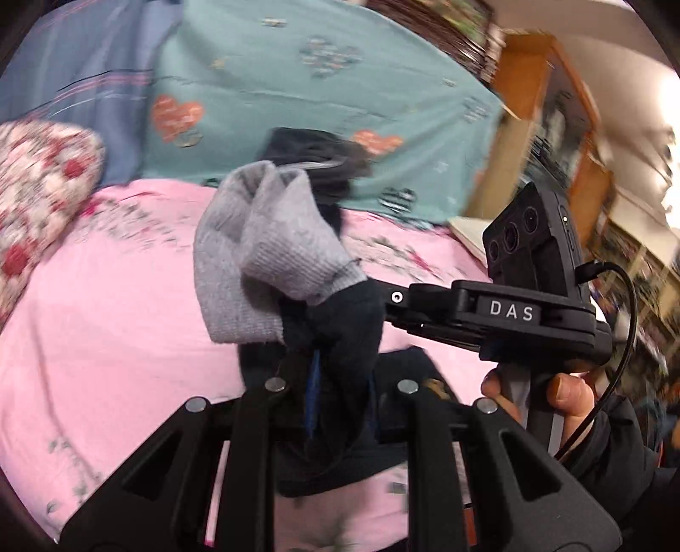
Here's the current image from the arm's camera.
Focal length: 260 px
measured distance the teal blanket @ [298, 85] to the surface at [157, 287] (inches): 23
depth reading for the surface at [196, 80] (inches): 18
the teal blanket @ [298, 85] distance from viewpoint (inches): 22
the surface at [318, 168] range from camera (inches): 16
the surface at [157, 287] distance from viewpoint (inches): 13
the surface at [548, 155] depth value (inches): 45
